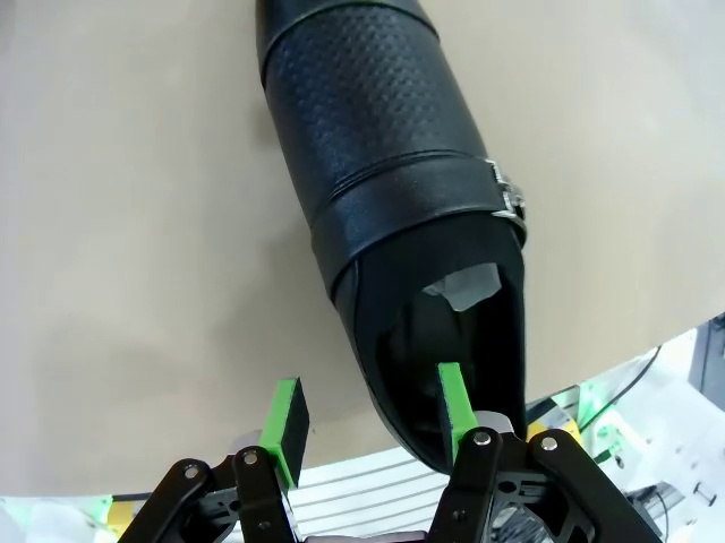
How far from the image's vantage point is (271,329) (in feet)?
0.727

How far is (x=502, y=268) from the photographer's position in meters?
0.131

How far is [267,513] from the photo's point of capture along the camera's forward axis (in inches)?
3.07

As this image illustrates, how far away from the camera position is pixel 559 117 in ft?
0.710

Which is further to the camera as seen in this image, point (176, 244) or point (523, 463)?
point (176, 244)

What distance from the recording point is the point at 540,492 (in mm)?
89

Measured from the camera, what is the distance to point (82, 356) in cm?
20.4

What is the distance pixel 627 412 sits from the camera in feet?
1.414

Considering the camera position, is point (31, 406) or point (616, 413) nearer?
point (31, 406)

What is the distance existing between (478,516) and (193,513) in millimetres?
69

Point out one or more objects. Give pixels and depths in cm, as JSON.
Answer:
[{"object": "black shoe", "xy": [385, 205], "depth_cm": 12.6}]

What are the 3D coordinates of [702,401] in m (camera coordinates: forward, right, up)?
(0.373, 0.423, -0.154)

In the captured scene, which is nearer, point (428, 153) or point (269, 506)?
point (269, 506)

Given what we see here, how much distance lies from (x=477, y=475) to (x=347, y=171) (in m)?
0.099

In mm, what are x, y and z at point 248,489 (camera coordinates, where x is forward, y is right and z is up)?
(86, -27, -50)

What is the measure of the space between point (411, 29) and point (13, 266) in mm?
248

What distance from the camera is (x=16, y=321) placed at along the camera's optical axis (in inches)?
7.42

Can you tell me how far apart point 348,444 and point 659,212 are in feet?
0.922
